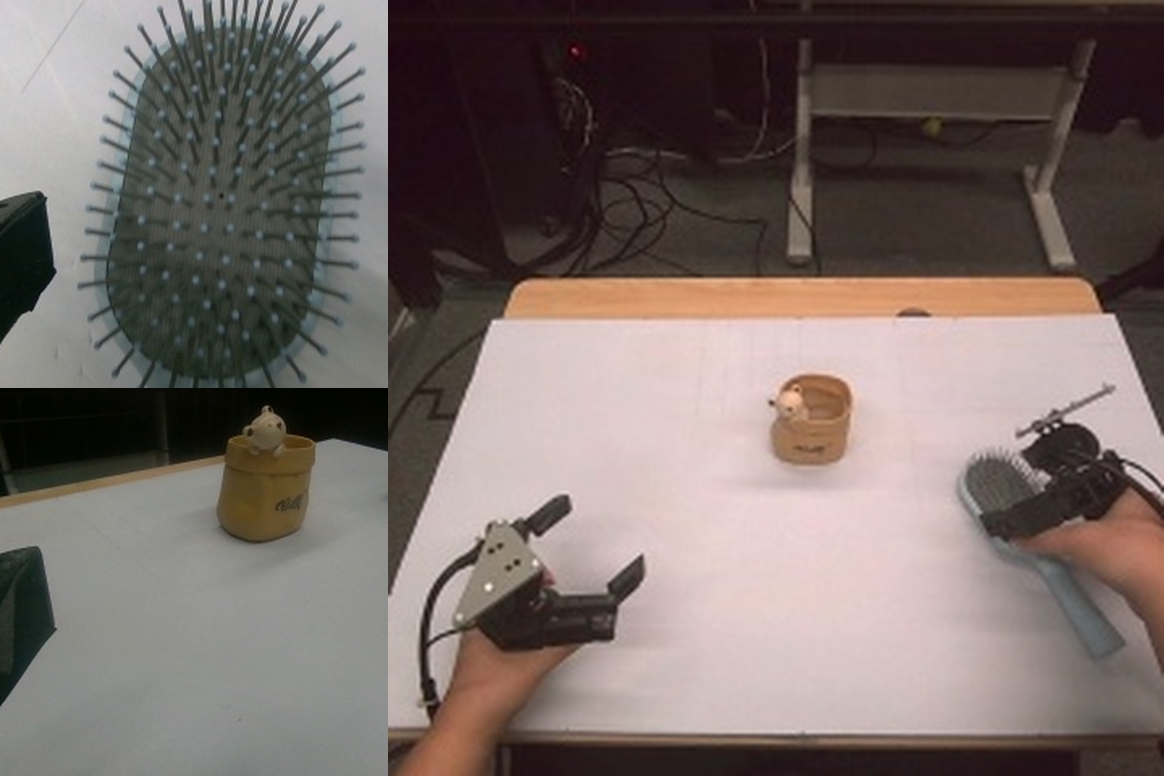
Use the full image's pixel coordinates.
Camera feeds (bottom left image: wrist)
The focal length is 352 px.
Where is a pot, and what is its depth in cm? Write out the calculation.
Position in the image: (264, 487)
Edges: (256, 542), (270, 453)
Span in the image = √((270 − 256)² + (542 − 453)²) = 90 px
Physical span ≈ 7.4 cm
Depth = focal length × physical span ÷ span in the image = 352 × 7.4 ÷ 90 = 28.9 cm
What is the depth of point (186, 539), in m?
0.317
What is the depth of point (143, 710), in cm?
16.5
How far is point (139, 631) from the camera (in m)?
0.212
